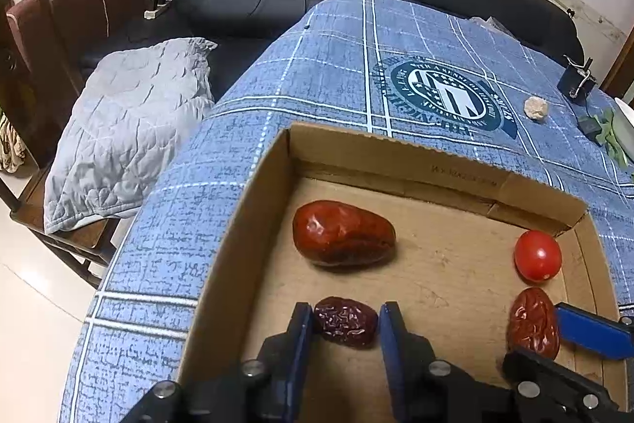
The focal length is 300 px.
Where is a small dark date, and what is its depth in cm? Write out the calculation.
Location: (346, 320)
Endpoints: (339, 344), (350, 299)
Apparent size = sqrt((350 - 339)**2 + (344 - 299)**2) = 46 px
True size ~ 1.9 cm
Distance from the camera = focal length * true size / apparent size = 300 * 1.9 / 46 = 12.4 cm
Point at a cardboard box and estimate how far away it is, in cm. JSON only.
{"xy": [232, 239], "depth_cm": 10.7}
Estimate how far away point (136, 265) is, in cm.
12.1
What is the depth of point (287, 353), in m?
0.09
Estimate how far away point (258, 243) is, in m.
0.13
